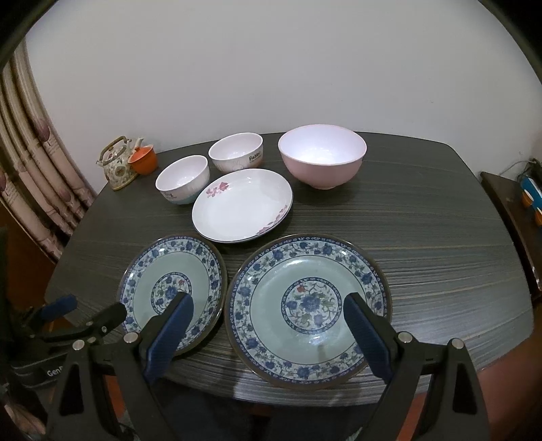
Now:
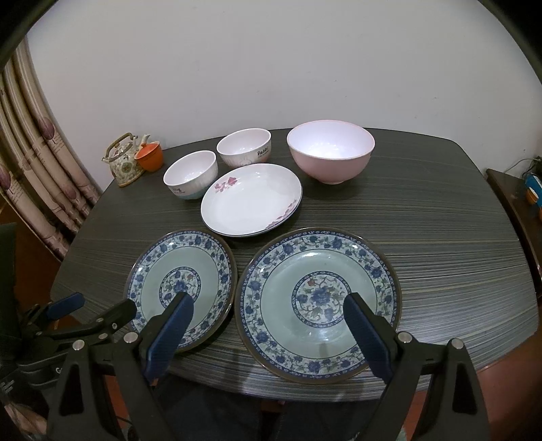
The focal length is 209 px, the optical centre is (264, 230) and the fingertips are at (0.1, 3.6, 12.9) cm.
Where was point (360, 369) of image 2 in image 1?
[350, 375]
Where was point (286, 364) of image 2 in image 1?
[275, 370]
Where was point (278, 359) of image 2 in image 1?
[268, 365]
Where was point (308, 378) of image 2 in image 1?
[297, 384]
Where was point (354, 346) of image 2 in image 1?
[344, 352]
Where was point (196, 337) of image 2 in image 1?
[187, 342]
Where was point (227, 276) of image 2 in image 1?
[217, 282]
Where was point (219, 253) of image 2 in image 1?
[210, 259]
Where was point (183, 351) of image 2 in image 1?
[175, 356]
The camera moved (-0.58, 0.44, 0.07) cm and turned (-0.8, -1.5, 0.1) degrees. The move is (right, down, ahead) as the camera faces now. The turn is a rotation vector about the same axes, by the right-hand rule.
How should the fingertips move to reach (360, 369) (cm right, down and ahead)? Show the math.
In image 1: (350, 375)
Lens distortion: too large to triangulate
Estimated depth ≈ 15.7 cm
Right of the camera ≈ 9.6 cm
Down from the camera ≈ 13.8 cm
Offset = (right, down, depth) - fingertips = (9.6, 13.8, 15.7) - (0.1, 3.6, 12.9) = (9.5, 10.2, 2.8) cm
Between the fingers? no
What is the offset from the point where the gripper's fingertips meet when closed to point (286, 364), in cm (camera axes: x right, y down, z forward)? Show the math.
In image 1: (275, 370)
Lens distortion: too large to triangulate
Estimated depth ≈ 18.5 cm
Right of the camera ≈ 2.3 cm
Down from the camera ≈ 14.0 cm
Offset = (right, down, depth) - fingertips = (2.3, 14.0, 18.5) - (0.1, 3.6, 12.9) = (2.2, 10.4, 5.6) cm
Between the fingers? no
